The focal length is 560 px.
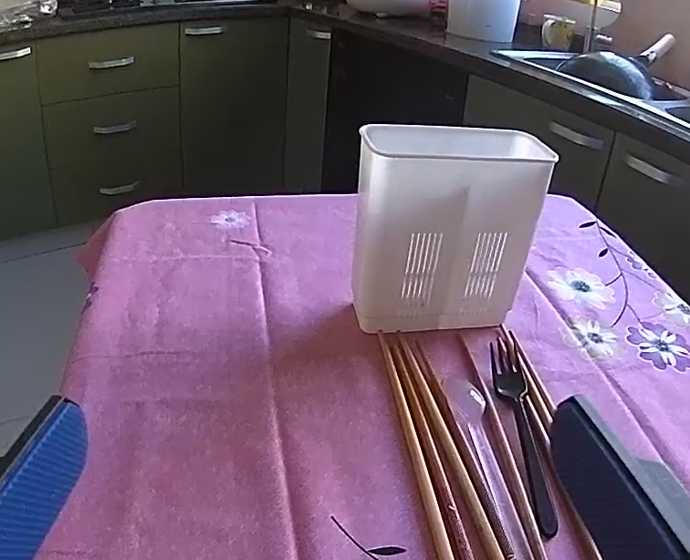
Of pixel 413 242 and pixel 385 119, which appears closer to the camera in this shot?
pixel 413 242

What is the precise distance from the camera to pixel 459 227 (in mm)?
412

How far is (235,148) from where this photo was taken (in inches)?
78.90

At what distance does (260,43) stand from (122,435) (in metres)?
1.746

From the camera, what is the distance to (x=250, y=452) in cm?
35.0

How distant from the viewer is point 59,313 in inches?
60.71

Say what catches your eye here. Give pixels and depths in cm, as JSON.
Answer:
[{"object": "pink floral tablecloth", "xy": [232, 426], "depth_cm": 36.7}]

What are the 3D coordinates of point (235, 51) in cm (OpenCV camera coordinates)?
(-37.2, -78.0, 178.2)

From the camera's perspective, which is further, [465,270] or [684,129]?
[684,129]

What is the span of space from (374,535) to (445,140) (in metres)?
0.297

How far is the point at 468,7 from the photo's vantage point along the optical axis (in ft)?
4.442

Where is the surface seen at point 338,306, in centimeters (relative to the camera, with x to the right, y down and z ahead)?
(-0.6, 2.4, 49.2)

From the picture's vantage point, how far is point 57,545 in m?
0.268

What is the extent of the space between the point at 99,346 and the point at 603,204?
91.3 centimetres

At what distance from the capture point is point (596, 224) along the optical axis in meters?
0.672

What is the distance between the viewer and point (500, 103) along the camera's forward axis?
114.2 centimetres

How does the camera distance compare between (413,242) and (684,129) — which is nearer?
(413,242)

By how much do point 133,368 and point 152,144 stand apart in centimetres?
159.6
